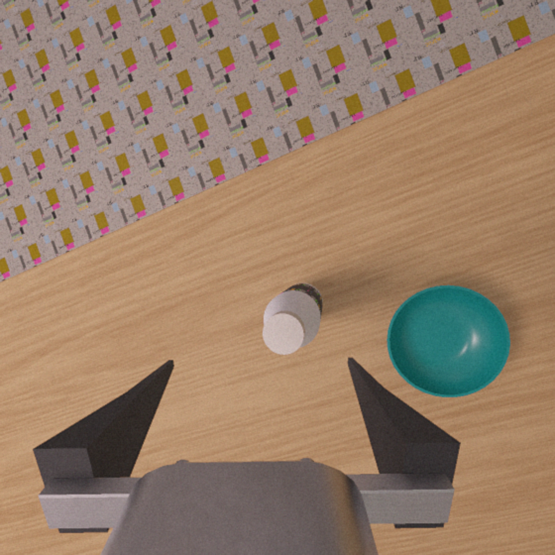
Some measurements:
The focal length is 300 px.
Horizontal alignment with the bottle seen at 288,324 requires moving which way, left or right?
right
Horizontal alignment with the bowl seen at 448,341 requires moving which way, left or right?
right
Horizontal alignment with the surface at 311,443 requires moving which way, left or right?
right
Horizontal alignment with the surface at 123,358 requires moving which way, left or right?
left
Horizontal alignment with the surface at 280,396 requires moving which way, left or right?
right
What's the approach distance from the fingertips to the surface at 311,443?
16.4 centimeters
